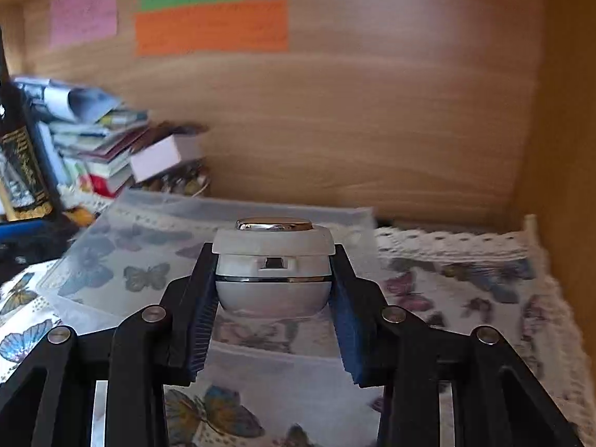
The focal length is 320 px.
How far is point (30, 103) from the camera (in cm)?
29.7
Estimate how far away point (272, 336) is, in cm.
24.9
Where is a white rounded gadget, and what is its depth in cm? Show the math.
Pixel: (274, 266)
Edge pixels: (216, 268), (330, 268)
Size in the image = 330 - 216 = 114 px
Physical size ~ 3.6 cm
Distance from the camera = focal length * physical size / size in the image = 320 * 3.6 / 114 = 10.1 cm
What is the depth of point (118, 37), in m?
0.379
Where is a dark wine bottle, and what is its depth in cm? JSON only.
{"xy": [5, 116], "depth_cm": 26.1}
